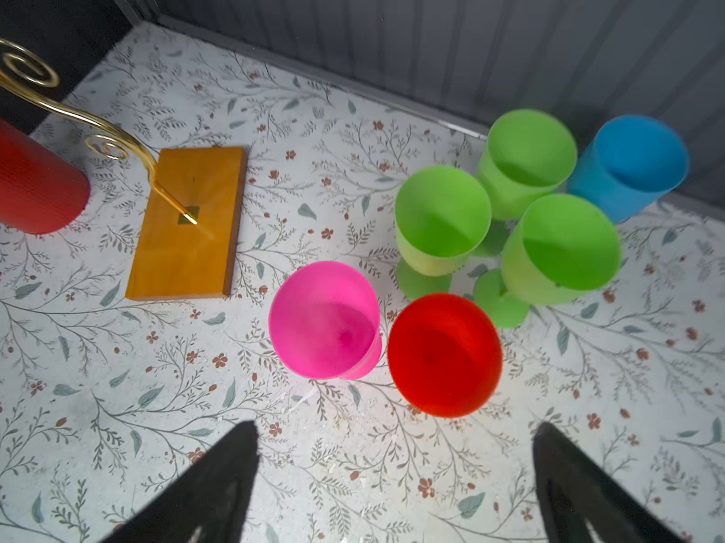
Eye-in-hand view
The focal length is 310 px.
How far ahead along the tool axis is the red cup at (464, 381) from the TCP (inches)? 4.7in
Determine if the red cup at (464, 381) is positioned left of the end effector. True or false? false
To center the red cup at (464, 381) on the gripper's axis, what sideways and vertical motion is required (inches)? 2.3in right; 4.1in down
